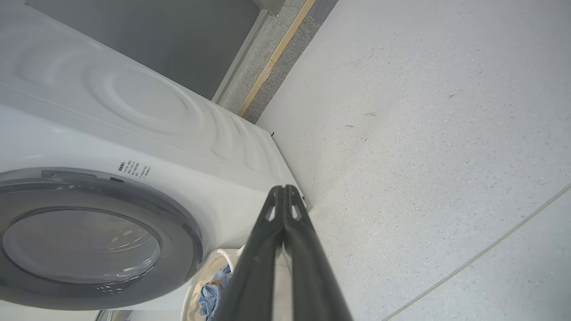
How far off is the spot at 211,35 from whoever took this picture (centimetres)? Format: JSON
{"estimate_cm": 108.2}
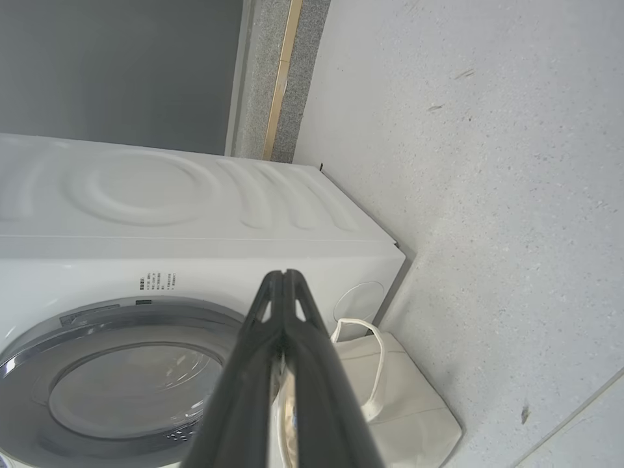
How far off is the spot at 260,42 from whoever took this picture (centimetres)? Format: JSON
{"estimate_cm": 104.9}
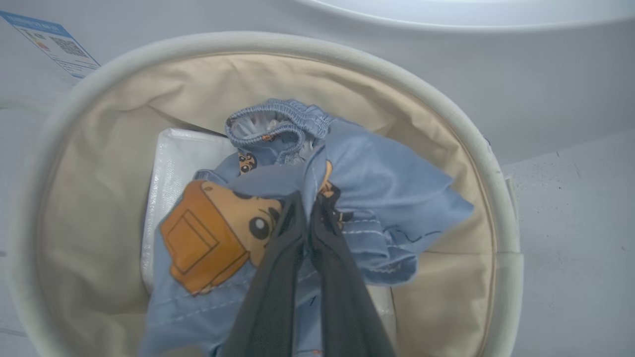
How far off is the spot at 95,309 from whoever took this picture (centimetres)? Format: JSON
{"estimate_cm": 15.6}
